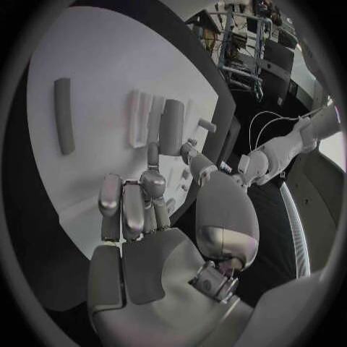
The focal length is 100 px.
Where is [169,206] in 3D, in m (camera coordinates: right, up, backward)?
(-0.004, -0.082, -0.287)

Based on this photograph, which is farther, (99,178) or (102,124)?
(99,178)

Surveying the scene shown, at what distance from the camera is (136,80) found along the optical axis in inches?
3.47

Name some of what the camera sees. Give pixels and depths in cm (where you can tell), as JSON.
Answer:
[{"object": "grey block", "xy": [171, 126], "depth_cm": 11.9}, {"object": "bar", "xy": [64, 116]}, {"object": "board", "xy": [101, 65]}]

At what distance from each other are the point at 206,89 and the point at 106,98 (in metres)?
0.22

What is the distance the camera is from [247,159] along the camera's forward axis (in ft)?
0.90

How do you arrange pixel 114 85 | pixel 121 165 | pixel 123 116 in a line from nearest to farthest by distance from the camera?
pixel 114 85, pixel 123 116, pixel 121 165

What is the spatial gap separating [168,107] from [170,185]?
0.17m

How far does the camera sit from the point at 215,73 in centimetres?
19.5

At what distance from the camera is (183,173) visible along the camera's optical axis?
0.27 metres

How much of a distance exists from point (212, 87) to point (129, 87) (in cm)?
24.0

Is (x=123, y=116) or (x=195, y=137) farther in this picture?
(x=195, y=137)

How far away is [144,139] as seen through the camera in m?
0.12

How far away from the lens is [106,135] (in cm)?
9.2

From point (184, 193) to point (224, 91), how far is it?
36.3 centimetres

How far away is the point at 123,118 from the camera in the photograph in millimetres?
99

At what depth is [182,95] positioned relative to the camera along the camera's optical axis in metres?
0.15

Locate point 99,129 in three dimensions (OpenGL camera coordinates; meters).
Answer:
(-0.076, 0.037, -0.084)
